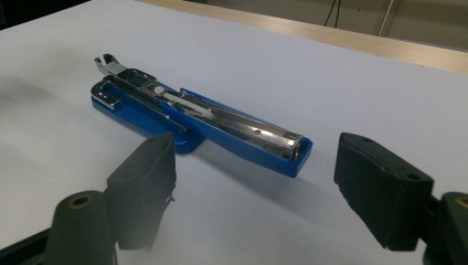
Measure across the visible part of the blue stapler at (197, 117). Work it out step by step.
Physical size: about 4.5 cm
Edges: (182, 152), (206, 98)
Apparent size = sqrt((206 - 182)^2 + (152 - 98)^2) = 59 px
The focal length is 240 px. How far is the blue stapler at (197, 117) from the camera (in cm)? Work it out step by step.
Distance = focal length * physical size / apparent size = 240 * 4.5 / 59 = 18.3 cm
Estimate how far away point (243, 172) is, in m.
0.171
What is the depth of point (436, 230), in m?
0.060
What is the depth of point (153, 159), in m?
0.078
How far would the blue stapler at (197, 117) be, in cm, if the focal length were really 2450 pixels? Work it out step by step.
Distance = focal length * physical size / apparent size = 2450 * 4.5 / 59 = 186.9 cm
